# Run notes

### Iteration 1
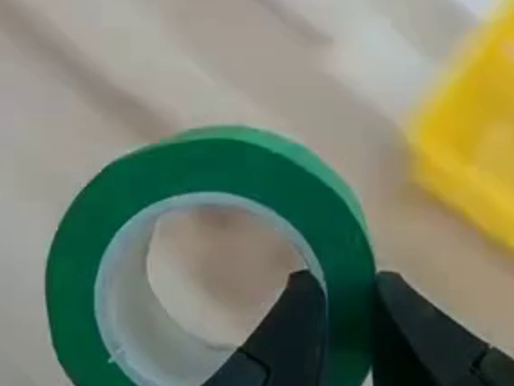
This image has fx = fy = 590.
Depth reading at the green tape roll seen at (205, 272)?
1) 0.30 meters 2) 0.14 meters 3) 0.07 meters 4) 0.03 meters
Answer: 1
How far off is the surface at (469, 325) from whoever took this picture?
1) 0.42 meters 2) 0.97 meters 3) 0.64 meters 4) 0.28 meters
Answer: 4
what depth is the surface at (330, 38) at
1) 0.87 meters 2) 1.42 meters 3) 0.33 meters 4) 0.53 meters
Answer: 3
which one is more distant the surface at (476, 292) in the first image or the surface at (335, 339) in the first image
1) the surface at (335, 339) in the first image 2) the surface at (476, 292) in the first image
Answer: 2

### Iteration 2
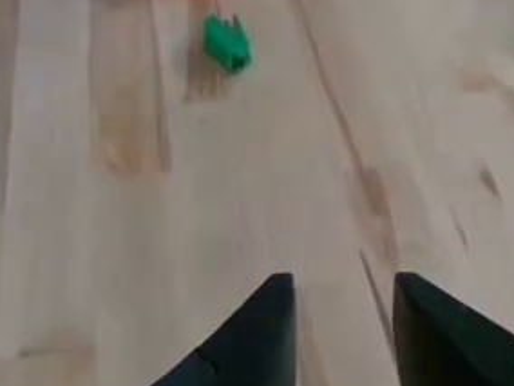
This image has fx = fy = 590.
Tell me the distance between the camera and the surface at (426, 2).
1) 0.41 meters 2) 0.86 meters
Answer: 1
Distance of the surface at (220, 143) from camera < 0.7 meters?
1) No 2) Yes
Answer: 2
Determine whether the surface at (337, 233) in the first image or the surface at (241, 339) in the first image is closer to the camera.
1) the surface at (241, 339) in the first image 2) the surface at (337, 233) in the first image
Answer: 2

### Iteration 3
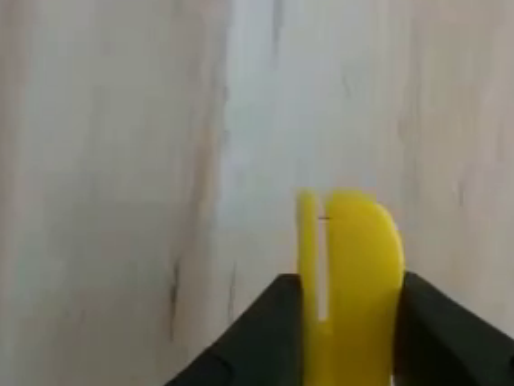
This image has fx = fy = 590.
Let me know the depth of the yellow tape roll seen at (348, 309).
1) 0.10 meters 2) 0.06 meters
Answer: 1
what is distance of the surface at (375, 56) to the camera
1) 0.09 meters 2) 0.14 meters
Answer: 2
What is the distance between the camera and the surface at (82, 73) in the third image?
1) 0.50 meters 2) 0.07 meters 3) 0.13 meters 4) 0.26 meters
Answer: 3

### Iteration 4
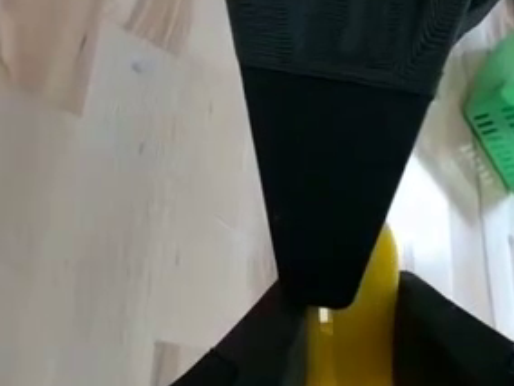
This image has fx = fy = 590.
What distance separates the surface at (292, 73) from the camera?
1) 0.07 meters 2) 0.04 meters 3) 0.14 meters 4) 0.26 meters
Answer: 1
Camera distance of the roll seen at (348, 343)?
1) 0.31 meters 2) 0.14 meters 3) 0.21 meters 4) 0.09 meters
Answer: 4
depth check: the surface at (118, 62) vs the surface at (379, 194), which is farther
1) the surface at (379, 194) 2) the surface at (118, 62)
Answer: 2
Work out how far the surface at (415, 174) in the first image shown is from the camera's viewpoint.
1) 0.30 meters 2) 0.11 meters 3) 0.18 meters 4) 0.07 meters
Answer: 1
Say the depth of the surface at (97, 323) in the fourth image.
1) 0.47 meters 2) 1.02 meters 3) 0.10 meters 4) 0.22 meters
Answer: 4
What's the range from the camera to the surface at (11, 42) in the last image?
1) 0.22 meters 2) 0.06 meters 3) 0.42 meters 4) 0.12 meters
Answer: 1
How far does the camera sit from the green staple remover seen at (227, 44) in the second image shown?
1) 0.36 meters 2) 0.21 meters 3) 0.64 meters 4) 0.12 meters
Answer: 1
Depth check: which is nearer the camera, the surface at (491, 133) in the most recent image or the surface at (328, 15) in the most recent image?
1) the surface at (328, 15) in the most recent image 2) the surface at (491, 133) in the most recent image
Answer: 1
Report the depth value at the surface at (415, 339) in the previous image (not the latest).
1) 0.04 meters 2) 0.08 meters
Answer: 2
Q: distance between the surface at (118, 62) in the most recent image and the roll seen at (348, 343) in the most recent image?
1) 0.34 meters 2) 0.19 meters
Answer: 2
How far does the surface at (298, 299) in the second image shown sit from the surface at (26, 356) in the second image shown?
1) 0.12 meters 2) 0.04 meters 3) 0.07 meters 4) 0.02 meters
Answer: 1
